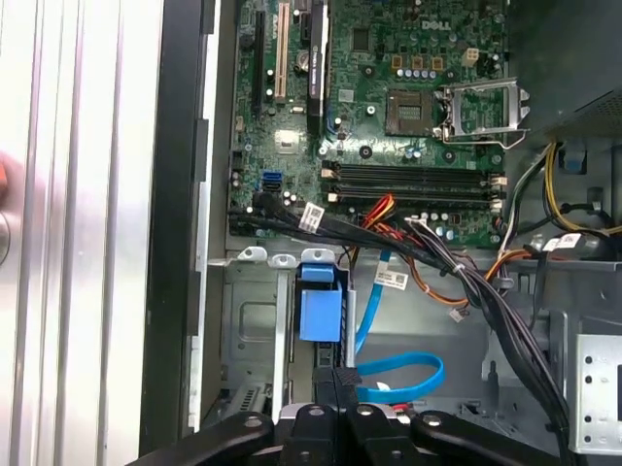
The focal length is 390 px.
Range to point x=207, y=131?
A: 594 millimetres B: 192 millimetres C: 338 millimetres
B

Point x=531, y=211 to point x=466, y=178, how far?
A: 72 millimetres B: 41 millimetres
A

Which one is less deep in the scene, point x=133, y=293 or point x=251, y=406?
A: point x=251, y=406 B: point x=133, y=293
A

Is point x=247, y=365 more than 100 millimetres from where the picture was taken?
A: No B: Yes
B

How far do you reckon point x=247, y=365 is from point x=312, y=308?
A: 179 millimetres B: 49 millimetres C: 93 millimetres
A

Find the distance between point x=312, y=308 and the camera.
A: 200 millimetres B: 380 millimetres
A

